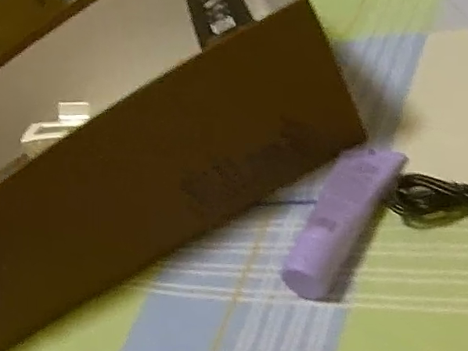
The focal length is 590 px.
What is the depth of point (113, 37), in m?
0.512
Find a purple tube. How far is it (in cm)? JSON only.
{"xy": [365, 174], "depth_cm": 35.4}
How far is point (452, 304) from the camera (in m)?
0.295
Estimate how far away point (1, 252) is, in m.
0.351
